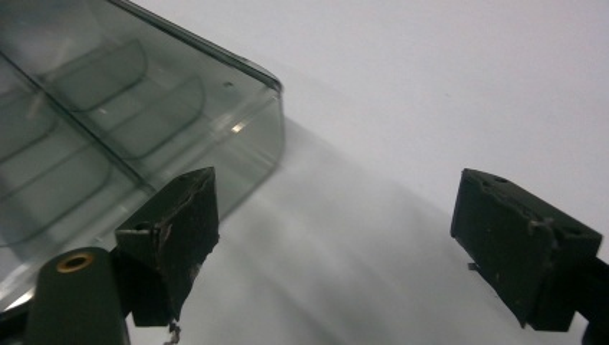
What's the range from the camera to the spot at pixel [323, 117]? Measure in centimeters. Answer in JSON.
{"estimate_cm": 18.8}
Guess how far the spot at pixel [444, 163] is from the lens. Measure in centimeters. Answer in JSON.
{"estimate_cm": 16.5}
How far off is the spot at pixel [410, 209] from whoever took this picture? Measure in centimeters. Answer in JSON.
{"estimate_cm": 15.0}
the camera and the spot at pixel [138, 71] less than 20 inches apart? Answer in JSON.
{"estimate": true}
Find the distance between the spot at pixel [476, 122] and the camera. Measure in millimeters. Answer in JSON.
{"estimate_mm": 182}
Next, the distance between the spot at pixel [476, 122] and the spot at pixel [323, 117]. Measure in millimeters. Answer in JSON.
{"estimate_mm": 89}
